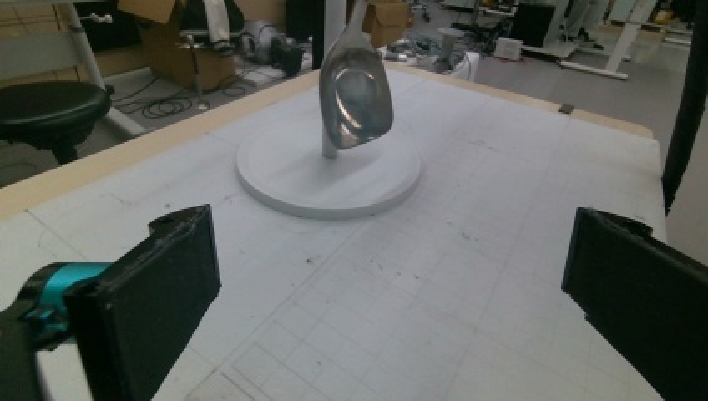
From the look of it, the spoon at (356,94) is 13 inches from the camera.
The real-world distance between the spoon at (356,94) and point (645,196) is approximately 14 inches.
From the look of it, point (273,79) is 91 inches from the camera.
Point (19,60) has a depth from the camera of 59 inches.
In camera coordinates, point (269,166) has a depth of 15 inches.
The Euclidean distance from point (204,329) to point (144,45) measures 99 inches.
Taking depth into account, point (19,60) and point (269,166) are 71 inches apart.
